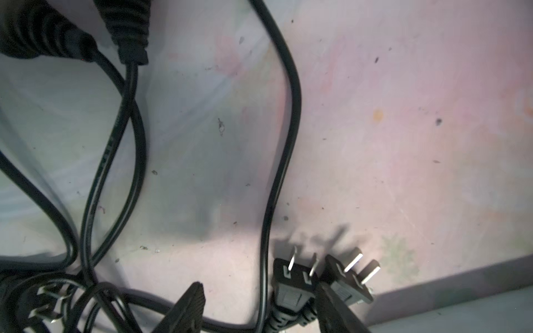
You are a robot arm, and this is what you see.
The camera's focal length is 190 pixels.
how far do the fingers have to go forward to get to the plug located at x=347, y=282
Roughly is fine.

1 cm

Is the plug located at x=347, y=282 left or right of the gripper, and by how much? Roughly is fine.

5 cm right

